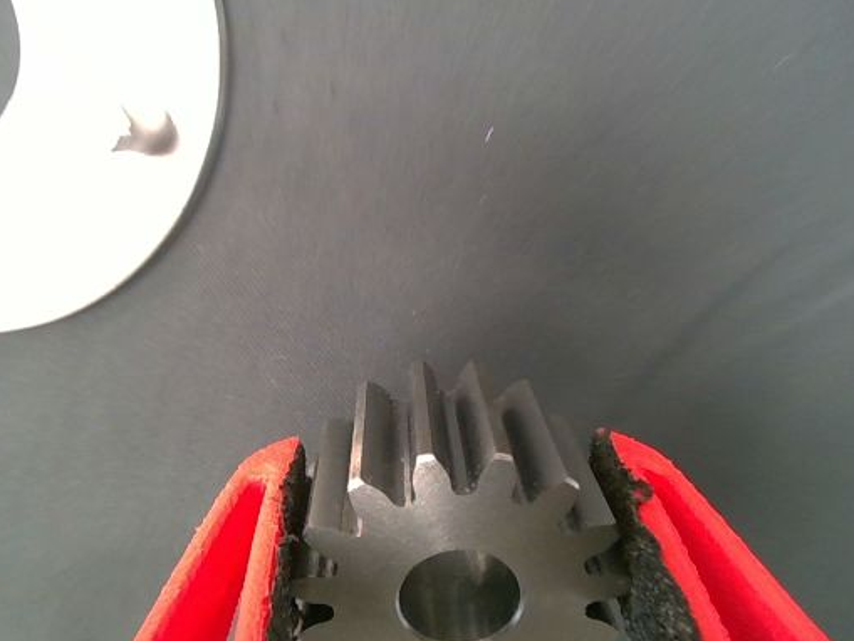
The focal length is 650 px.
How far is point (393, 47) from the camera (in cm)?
14.4
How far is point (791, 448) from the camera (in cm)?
16.3
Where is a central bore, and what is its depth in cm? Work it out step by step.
Position in the image: (458, 596)
Endpoints: (398, 598), (520, 598)
Size in the image = 520 - 398 = 122 px
True size ≈ 1.6 cm
Depth = focal length × true size / size in the image = 650 × 1.6 / 122 = 8.5 cm
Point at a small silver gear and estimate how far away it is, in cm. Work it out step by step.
Position in the image: (462, 531)
Endpoints: (304, 531), (616, 531)
Size in the image = 616 - 304 = 312 px
True size ≈ 3.7 cm
Depth = focal length × true size / size in the image = 650 × 3.7 / 312 = 7.7 cm
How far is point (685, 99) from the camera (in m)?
0.14
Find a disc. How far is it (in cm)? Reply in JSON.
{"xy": [0, 232], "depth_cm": 15.2}
